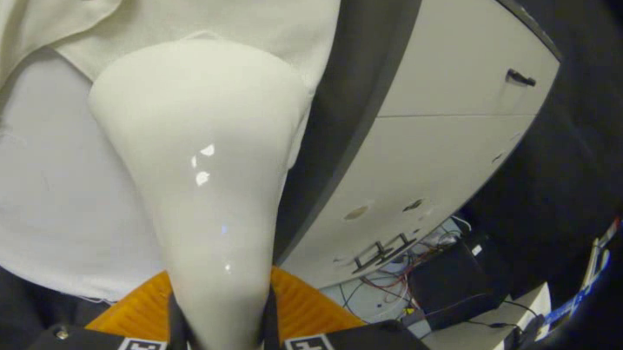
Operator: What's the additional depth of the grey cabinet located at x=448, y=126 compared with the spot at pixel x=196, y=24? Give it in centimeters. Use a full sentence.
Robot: The range offset of the grey cabinet located at x=448, y=126 beyond the spot at pixel x=196, y=24 is 14.1 centimetres.
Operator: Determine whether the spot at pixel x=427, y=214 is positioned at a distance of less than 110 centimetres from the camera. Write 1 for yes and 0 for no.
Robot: 1
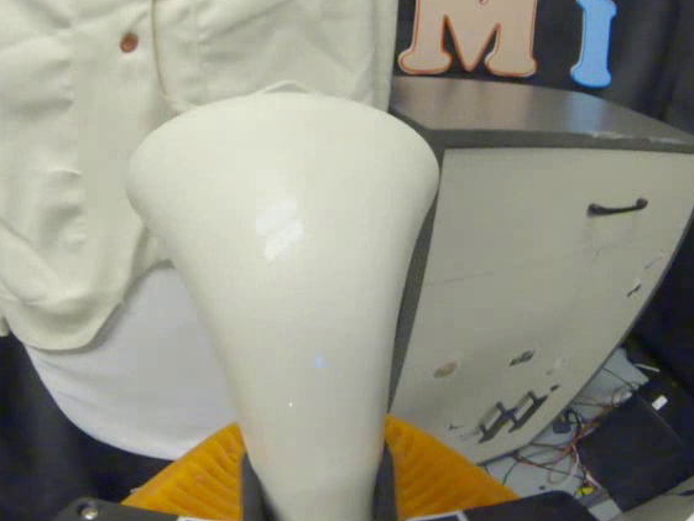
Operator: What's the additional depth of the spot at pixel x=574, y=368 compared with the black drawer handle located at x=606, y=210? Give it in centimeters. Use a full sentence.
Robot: The range offset of the spot at pixel x=574, y=368 beyond the black drawer handle located at x=606, y=210 is 24.1 centimetres.
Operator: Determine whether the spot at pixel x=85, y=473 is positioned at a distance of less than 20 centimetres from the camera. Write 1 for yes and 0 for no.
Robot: 0
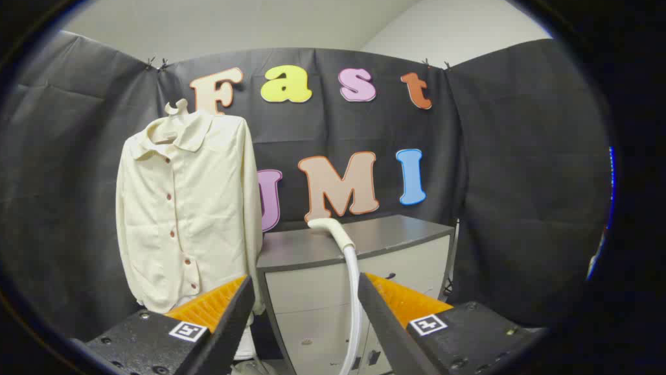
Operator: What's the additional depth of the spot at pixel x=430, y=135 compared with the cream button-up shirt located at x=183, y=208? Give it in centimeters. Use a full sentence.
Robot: The range offset of the spot at pixel x=430, y=135 beyond the cream button-up shirt located at x=183, y=208 is 59.7 centimetres.
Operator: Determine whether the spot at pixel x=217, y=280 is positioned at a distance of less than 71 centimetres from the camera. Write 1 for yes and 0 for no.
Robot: 1
